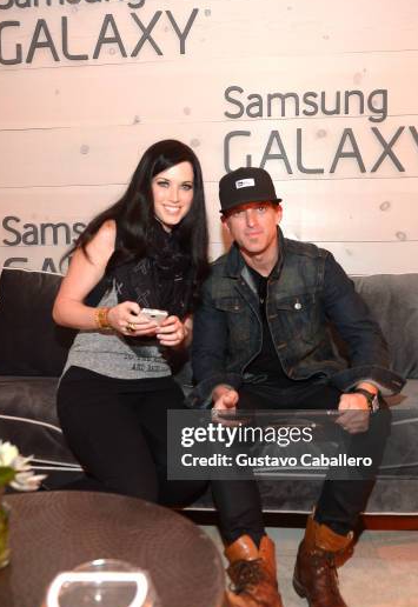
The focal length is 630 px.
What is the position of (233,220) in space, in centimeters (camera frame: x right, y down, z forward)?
(8, -26, 198)

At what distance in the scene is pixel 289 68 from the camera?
2736 millimetres

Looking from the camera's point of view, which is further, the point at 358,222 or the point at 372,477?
the point at 358,222

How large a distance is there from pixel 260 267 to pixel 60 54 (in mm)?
1541

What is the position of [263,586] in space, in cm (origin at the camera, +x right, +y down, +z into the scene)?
(13, 70, 152)

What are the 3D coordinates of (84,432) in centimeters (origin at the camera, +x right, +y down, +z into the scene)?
(-34, 35, 170)

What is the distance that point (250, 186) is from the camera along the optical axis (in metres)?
1.93

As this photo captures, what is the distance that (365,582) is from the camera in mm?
1783

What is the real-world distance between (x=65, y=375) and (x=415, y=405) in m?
1.11

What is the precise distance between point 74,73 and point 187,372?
4.83 feet

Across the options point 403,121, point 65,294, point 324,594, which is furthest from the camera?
point 403,121

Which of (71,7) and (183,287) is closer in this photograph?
(183,287)

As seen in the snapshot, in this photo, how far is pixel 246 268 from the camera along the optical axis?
2.05 m

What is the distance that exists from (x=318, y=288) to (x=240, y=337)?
11.6 inches

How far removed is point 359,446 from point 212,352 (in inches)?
21.3

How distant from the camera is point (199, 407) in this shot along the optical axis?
6.08 feet

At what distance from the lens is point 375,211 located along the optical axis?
9.06 ft

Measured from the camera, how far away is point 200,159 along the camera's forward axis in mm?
2850

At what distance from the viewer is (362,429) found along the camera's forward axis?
5.76 feet

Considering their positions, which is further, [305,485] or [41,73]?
[41,73]

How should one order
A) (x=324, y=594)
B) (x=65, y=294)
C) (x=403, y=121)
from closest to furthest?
(x=324, y=594) → (x=65, y=294) → (x=403, y=121)

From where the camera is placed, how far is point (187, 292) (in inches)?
79.9

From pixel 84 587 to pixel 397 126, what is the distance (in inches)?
92.0
